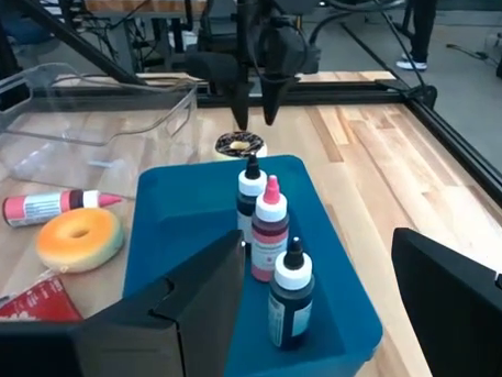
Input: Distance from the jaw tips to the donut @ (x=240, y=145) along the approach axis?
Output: 41.8 centimeters in the pointing direction.
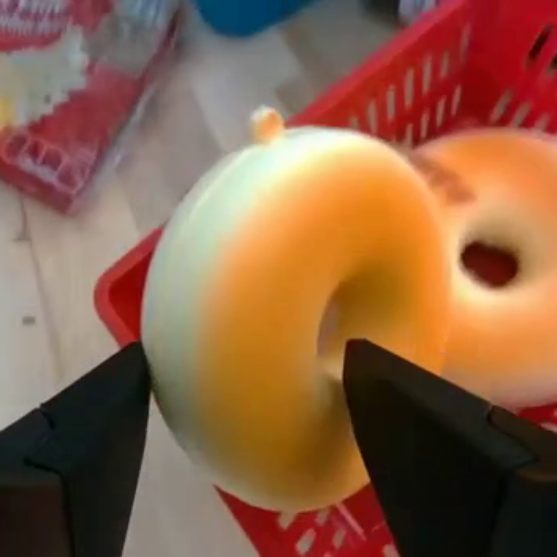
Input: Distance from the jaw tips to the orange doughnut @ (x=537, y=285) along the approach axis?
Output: 2.9 centimeters in the pointing direction.
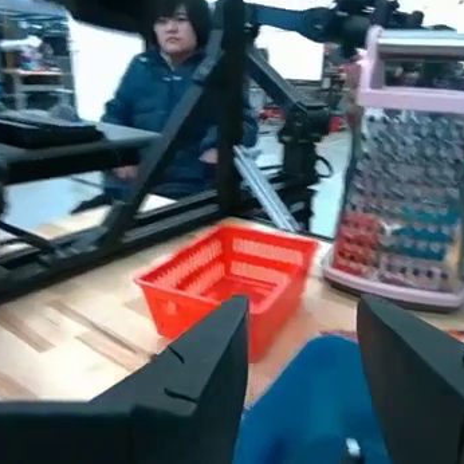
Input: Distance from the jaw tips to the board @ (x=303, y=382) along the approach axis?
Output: 11.1 centimeters in the pointing direction.
